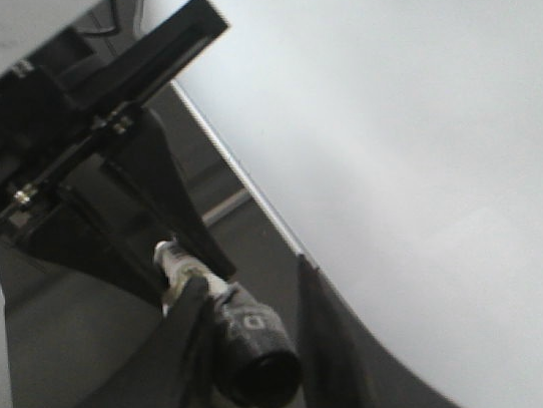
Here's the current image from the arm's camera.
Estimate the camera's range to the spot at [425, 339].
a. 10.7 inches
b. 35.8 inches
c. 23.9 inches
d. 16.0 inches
d. 16.0 inches
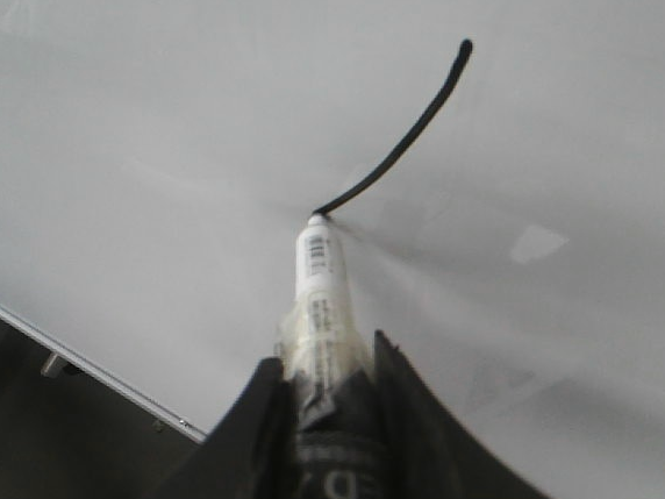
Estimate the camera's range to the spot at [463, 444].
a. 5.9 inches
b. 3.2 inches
b. 3.2 inches
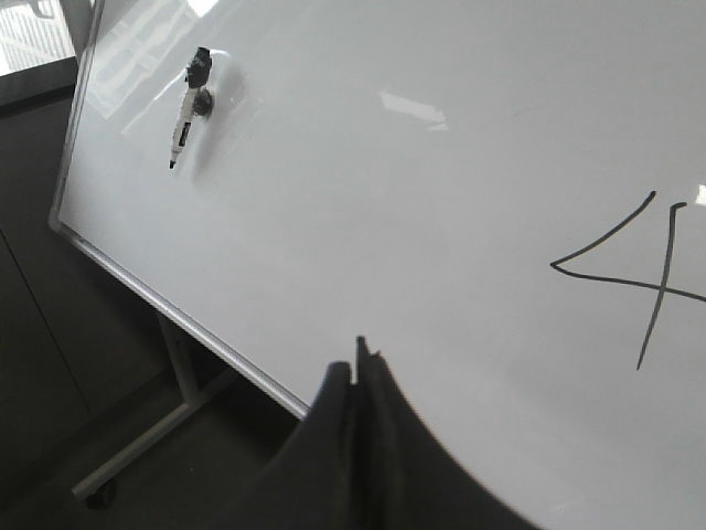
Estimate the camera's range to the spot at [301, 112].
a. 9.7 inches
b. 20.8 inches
b. 20.8 inches
